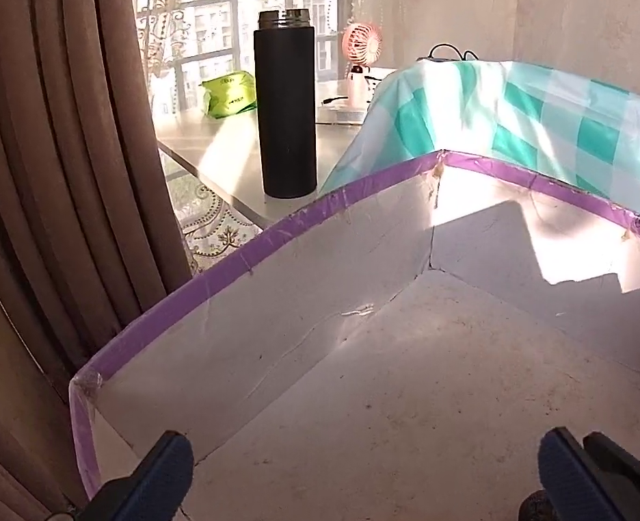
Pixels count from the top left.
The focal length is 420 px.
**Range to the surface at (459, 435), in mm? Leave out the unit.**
243

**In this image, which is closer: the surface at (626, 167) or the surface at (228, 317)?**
surface at (228, 317)

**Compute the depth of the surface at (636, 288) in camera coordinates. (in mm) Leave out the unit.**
245

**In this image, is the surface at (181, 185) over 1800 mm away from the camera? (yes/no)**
No.

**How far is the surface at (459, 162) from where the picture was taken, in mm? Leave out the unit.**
309

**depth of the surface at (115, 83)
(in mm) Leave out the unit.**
577

